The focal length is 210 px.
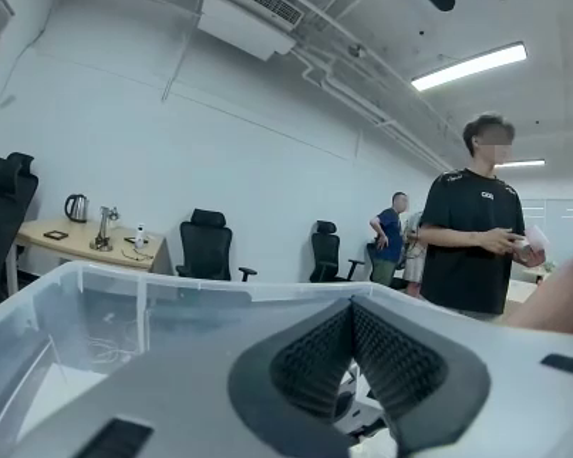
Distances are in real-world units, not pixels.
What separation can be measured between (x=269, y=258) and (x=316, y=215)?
0.824 m

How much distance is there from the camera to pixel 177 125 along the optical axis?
6.680 ft

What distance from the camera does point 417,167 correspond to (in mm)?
3795

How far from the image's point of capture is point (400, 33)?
170.4cm

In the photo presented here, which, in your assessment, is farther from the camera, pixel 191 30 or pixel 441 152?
pixel 441 152

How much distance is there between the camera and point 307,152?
2700 mm

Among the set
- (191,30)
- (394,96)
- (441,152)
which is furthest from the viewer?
(441,152)

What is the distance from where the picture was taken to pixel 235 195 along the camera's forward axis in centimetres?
240.9

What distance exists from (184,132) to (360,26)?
2.421 m

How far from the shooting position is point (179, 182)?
7.066 ft

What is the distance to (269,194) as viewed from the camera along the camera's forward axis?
2.564 metres

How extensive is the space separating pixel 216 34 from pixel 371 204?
124.07 inches

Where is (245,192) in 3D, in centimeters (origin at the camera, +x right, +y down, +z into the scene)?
(-46.8, -39.6, 244.8)

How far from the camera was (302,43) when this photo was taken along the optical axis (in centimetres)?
179.0

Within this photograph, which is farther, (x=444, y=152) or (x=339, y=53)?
(x=444, y=152)

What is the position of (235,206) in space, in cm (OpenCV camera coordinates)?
(-56.6, -23.3, 242.7)

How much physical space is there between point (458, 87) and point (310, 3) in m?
2.767

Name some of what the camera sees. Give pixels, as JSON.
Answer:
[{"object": "basket wall", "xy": [24, 325]}]
